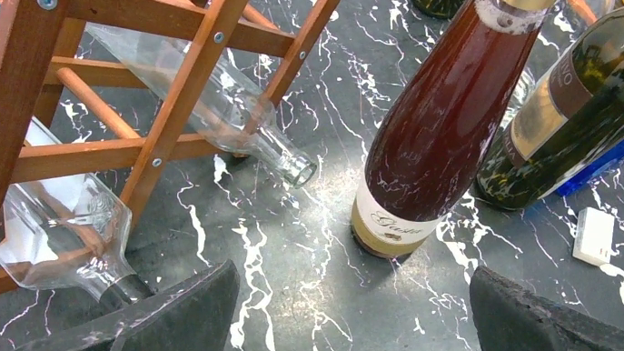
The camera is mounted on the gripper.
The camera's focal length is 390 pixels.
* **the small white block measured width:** 1.4 inches
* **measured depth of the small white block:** 15.6 inches
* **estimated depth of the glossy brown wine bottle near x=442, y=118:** 8.4 inches
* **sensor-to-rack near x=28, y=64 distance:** 7.0 inches
